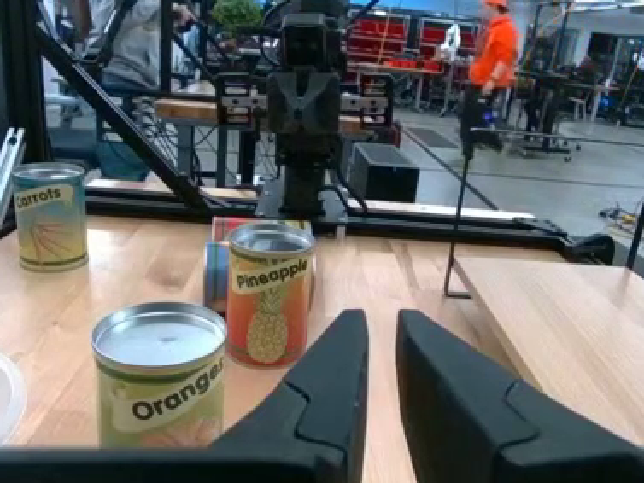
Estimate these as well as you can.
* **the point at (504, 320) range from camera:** 449 millimeters.
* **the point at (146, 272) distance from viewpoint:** 590 millimeters.
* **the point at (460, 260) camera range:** 579 millimeters.
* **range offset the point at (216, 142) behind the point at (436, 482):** 2185 millimeters.
